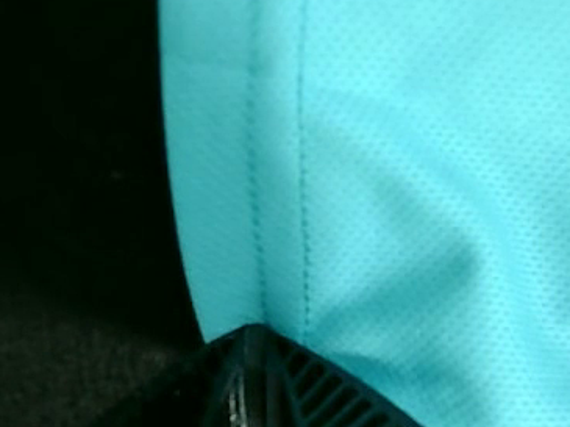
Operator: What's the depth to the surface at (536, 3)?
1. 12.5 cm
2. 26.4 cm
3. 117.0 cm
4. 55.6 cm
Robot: 1
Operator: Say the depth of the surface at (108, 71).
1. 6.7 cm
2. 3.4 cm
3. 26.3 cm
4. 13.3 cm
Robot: 4
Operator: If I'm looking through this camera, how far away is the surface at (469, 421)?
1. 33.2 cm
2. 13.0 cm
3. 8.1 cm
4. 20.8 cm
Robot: 2
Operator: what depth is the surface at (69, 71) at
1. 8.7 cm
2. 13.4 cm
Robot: 2
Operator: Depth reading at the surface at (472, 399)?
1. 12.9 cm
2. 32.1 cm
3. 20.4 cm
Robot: 1
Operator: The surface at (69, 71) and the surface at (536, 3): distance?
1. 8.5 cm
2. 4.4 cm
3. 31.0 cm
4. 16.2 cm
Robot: 1
